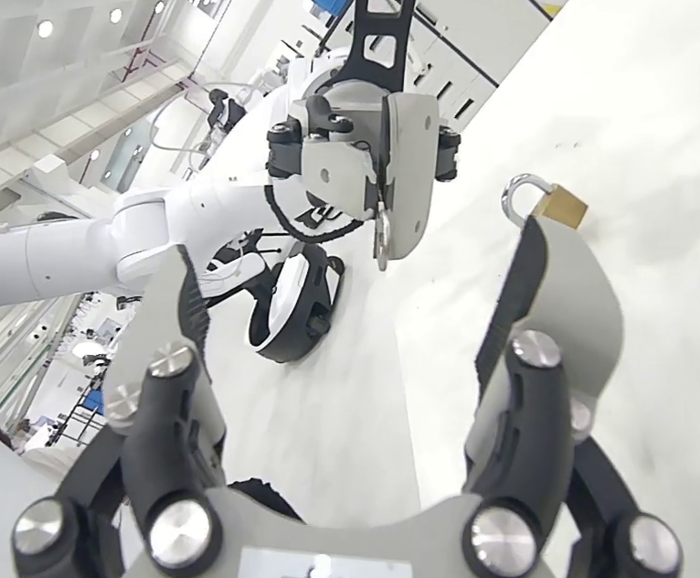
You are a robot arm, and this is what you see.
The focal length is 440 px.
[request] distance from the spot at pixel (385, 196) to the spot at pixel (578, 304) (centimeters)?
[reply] I get 11.6 cm.
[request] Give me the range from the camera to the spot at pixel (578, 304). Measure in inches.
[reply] Around 3.7 in.
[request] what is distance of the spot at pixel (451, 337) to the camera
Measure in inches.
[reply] Looks like 15.0 in.
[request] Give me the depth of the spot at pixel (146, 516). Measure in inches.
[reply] 2.5 in from the camera.
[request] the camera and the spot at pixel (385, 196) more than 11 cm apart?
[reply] Yes
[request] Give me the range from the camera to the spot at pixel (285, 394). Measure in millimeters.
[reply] 707 mm or so.
